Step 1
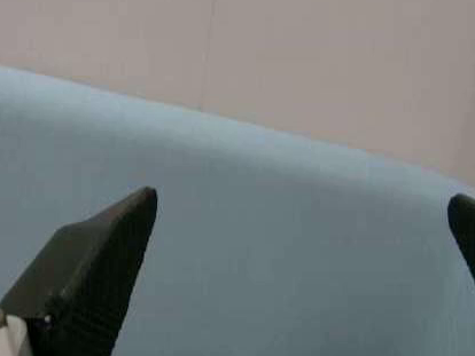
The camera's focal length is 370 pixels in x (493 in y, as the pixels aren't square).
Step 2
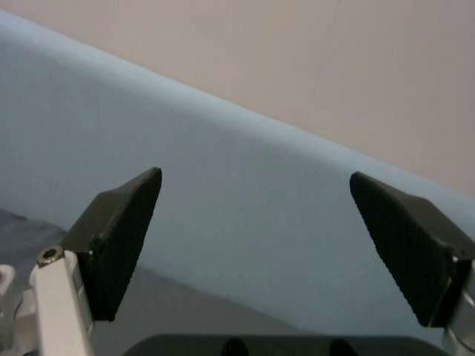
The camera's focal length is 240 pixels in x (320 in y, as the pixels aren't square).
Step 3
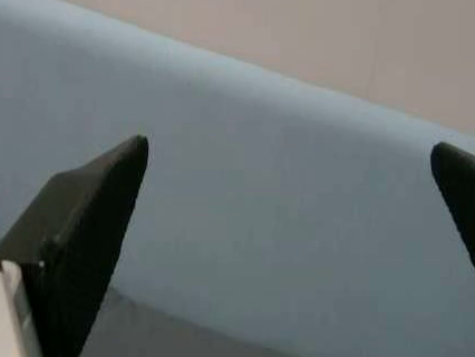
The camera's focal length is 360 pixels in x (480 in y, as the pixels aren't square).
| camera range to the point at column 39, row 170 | 69.4 centimetres |
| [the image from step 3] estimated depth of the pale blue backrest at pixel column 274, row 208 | 62.7 centimetres |
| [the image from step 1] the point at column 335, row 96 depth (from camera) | 73.6 centimetres |
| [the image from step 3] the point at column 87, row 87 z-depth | 63.9 centimetres |
